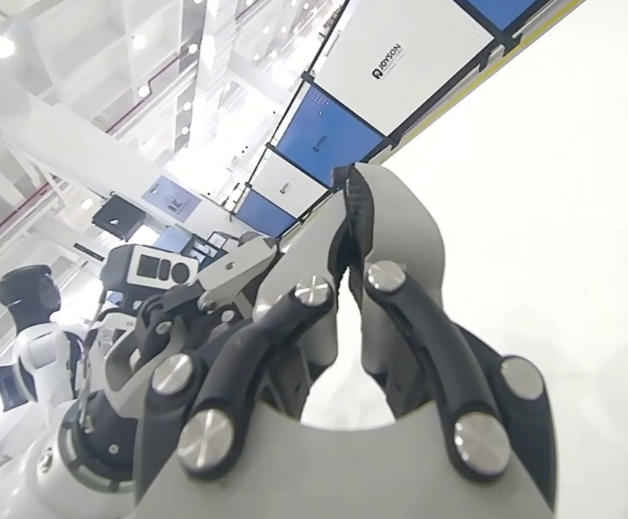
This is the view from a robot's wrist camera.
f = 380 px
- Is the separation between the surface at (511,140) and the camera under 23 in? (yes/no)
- Yes.
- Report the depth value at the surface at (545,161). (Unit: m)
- 0.259 m, roughly.
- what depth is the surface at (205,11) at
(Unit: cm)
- 583.4 cm, roughly.
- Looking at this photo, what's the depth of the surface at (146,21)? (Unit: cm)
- I'd say 562.6 cm.
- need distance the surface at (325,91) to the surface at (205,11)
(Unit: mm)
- Roughly 4545 mm in a straight line.
